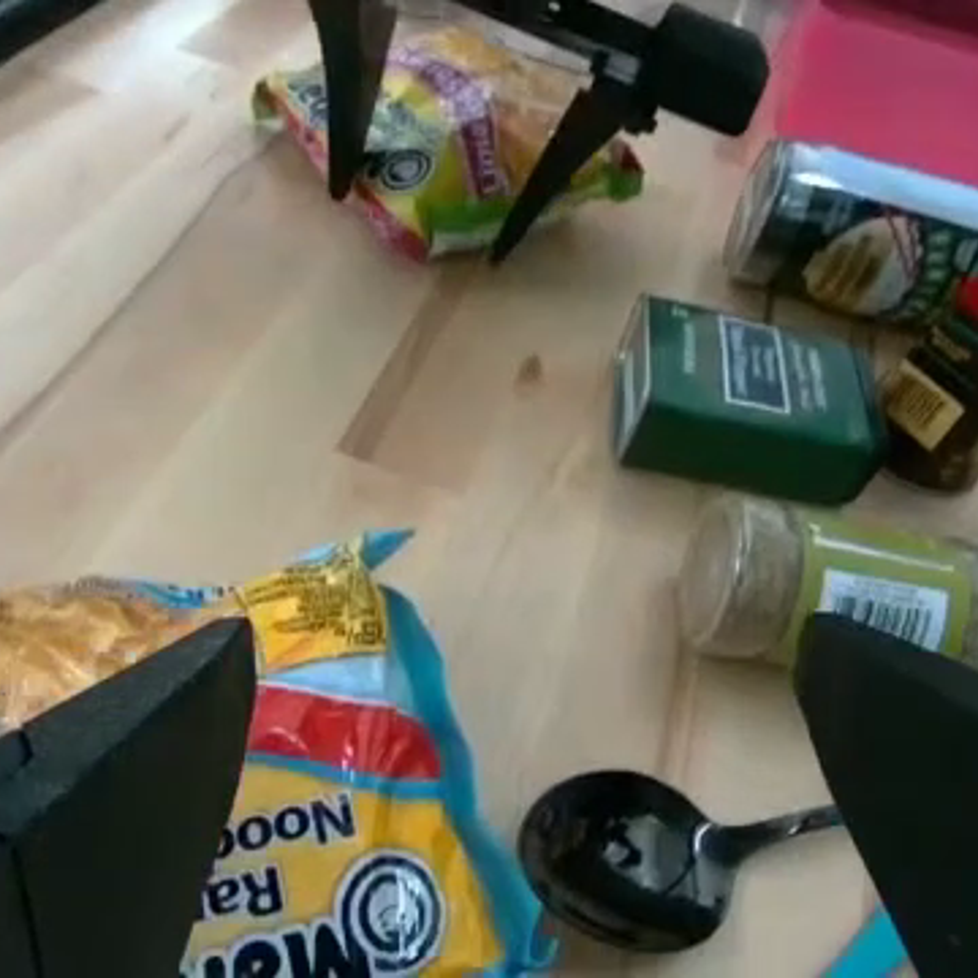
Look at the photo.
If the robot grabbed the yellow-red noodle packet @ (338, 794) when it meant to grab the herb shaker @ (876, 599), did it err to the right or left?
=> left
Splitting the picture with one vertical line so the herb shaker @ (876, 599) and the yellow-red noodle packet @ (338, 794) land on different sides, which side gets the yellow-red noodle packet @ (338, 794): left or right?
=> left
